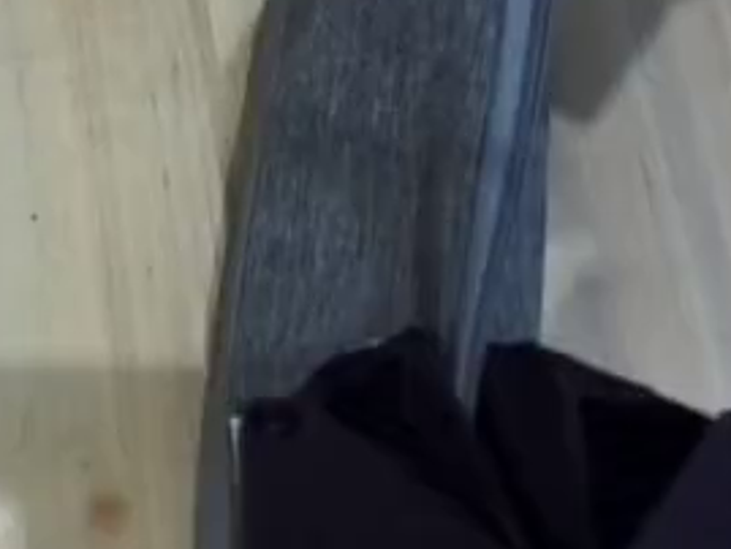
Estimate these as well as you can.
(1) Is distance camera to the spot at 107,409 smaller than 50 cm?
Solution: Yes.
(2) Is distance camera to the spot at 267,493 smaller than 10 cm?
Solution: No.
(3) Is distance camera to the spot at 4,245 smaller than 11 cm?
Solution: No.
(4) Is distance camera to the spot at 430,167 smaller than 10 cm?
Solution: No.
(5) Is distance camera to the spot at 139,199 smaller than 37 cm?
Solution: Yes.
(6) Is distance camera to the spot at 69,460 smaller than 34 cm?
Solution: Yes.
